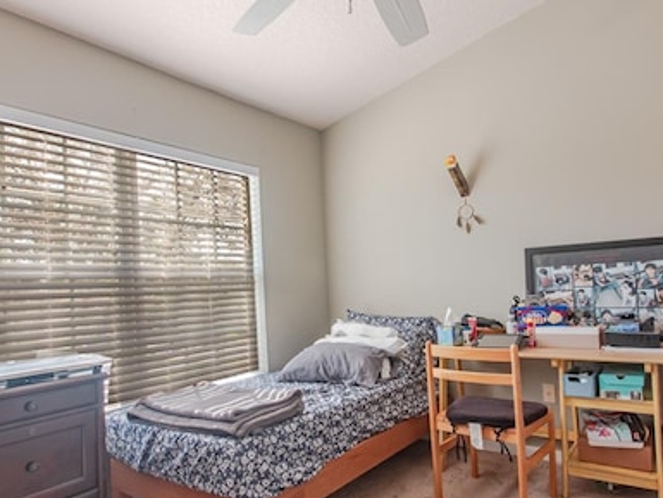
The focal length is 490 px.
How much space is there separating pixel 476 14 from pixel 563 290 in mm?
1717

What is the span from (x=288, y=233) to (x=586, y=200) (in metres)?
2.00

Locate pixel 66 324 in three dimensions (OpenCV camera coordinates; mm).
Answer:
(-1307, 378, 2365)

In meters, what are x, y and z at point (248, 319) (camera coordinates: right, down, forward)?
(-0.58, 0.50, 3.39)

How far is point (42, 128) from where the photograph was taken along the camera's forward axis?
7.71 ft

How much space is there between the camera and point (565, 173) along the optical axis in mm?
2935

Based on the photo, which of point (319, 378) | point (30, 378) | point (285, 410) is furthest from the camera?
point (319, 378)

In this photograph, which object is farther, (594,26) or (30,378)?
(594,26)

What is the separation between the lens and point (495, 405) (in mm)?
2391

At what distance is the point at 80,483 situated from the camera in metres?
1.79

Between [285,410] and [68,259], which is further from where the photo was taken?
[68,259]

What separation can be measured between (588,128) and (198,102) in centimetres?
235

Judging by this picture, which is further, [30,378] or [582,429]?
[582,429]

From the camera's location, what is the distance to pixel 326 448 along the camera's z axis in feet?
6.94

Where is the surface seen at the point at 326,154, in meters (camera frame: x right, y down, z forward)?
(-0.04, -0.78, 4.09)

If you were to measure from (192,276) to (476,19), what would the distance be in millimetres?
2340

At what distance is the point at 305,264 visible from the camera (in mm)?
3809

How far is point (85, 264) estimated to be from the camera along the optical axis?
97.1 inches

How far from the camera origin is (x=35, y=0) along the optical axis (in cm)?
221

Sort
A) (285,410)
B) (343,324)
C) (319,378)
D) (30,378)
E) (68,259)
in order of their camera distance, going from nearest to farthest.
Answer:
(30,378) < (285,410) < (68,259) < (319,378) < (343,324)

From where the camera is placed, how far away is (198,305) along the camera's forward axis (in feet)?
9.98

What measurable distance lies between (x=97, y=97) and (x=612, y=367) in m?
3.05

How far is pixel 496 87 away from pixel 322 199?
5.11 feet
